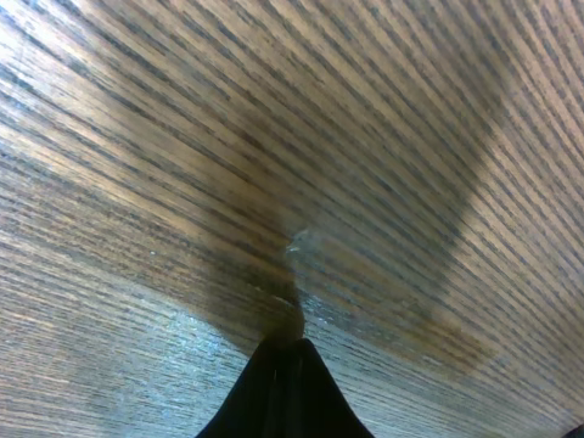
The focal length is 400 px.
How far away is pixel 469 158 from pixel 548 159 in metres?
0.020

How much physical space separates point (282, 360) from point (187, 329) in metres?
0.021

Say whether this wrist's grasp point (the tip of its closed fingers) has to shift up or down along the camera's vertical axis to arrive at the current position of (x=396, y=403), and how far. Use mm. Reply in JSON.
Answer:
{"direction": "down", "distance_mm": 25}

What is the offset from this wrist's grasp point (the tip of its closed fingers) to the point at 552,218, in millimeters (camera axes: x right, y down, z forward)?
(65, -34, 0)

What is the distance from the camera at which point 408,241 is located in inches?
3.42

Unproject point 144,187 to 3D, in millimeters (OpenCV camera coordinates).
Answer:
(-24, -5, 64)

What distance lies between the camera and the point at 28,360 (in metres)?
0.078

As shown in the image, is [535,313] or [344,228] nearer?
[344,228]

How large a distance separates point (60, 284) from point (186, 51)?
47 mm

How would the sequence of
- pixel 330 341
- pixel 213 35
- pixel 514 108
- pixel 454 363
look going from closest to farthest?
1. pixel 213 35
2. pixel 514 108
3. pixel 330 341
4. pixel 454 363

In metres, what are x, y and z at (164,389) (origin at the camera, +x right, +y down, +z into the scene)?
(-0.030, 0.041, 0.093)

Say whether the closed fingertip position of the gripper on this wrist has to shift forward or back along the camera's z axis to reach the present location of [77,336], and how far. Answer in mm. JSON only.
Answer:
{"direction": "back", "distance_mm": 18}

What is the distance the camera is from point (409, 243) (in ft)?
0.286

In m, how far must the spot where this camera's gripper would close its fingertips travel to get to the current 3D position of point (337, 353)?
0.016

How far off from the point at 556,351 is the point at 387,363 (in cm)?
6.7

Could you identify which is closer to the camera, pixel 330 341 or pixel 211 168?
pixel 211 168

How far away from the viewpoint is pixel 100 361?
0.083 m

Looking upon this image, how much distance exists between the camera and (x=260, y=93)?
0.061 metres

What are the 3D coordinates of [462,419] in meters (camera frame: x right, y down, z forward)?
(0.063, 0.074, 0.145)

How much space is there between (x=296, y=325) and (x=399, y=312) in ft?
0.089

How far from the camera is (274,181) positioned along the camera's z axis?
0.070 metres

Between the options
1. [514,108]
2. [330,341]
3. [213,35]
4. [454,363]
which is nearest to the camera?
[213,35]

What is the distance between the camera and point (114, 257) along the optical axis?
70 mm

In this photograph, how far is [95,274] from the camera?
0.071m

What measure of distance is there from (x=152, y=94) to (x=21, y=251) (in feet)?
0.115

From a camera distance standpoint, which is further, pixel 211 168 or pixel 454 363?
pixel 454 363

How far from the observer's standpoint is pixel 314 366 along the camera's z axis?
0.076 meters
